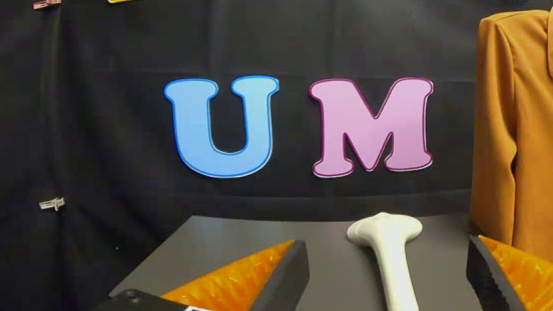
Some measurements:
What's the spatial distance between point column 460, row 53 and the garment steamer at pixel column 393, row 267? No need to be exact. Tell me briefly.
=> Roughly 80 cm in a straight line.
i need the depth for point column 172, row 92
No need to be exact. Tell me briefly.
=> Its depth is about 90 cm.
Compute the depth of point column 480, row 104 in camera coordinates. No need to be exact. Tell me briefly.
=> 40 cm from the camera.
